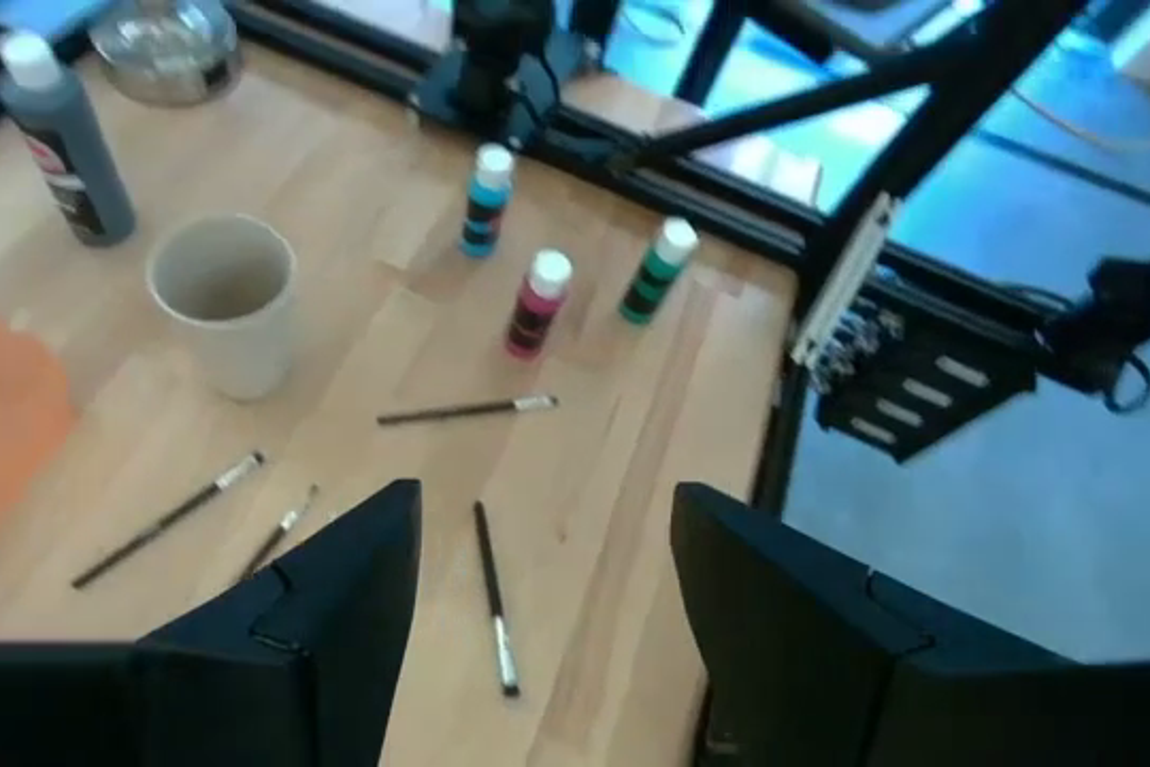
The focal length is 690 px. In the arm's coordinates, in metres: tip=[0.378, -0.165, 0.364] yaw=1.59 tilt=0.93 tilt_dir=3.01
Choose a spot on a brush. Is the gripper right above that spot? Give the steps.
Brush: at (495, 597)
Spot straight below the gripper: (380, 743)
Error right in the picture ≈ 0.069 m
Error up in the picture ≈ 0.089 m
Picture right, in the arm's axes = (cos(yaw), sin(yaw)) = (cos(1.59), sin(1.59)) = (-0.019, 1.000)
Picture up, in the arm's axes = (-sin(yaw), cos(yaw)) = (-1.000, -0.019)
Move = error right × picture right + error up × picture up = 0.069 × (-0.019, 1.000) + 0.089 × (-1.000, -0.019) = (-0.090, 0.067) m
Goal = tip + move = (0.378, -0.165) + (-0.090, 0.067) = (0.288, -0.098) m
Distance to move = √((-0.090)² + 0.067²) = 0.112 m
Lined up (within 0.02 m)? 0.112 ≥ 0.02, so no
